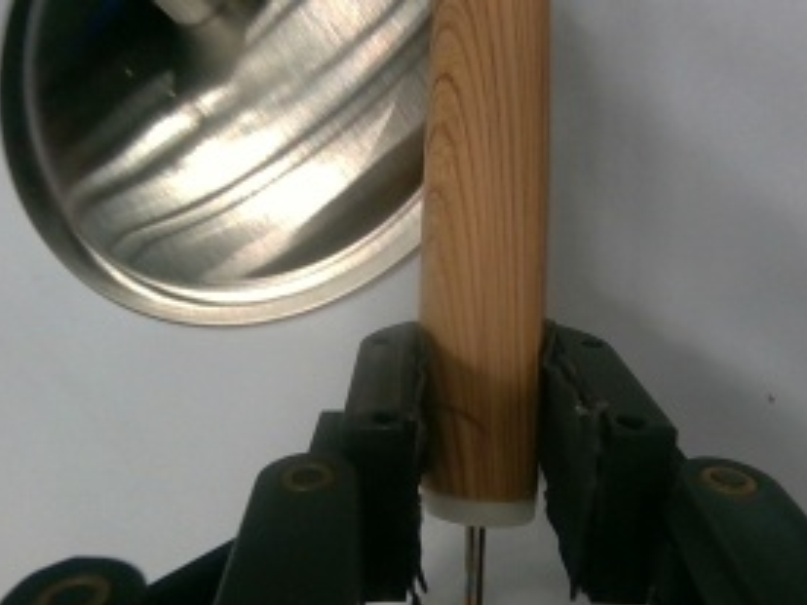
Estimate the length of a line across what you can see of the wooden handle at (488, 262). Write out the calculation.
True size ≈ 1.8 cm
Edges: (422, 260), (542, 264)
Size in pixels = √((542 − 422)² + (264 − 260)²) = 120 px
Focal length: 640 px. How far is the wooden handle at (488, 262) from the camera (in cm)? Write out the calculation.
Depth = focal length × true size / size in pixels = 640 × 1.8 / 120 = 9.6 cm
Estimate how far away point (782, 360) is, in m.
0.121
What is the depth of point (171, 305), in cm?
15.5
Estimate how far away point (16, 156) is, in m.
0.171
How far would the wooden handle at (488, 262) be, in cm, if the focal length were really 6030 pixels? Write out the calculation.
Depth = focal length × true size / size in pixels = 6030 × 1.8 / 120 = 90.5 cm
